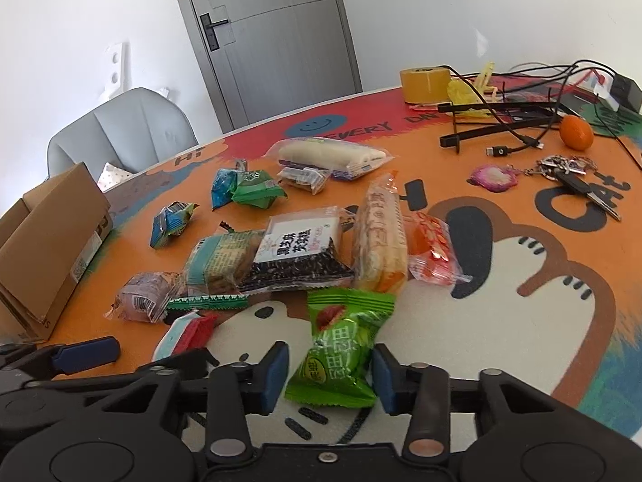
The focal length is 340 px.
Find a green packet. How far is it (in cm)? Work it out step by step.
Pixel: (346, 318)
Opposite edges: (328, 405), (351, 289)
Size in pixels = sqrt((351 - 328)^2 + (405 - 289)^2) = 118 px
Physical size: about 5.4 cm
Distance from the camera = focal length * physical size / size in pixels = 340 * 5.4 / 118 = 15.6 cm
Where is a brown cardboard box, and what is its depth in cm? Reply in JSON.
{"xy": [70, 214], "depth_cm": 29.3}
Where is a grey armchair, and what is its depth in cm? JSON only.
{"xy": [138, 128], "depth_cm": 86.6}
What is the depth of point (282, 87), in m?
1.777
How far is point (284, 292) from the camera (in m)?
0.225
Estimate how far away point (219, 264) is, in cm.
22.8
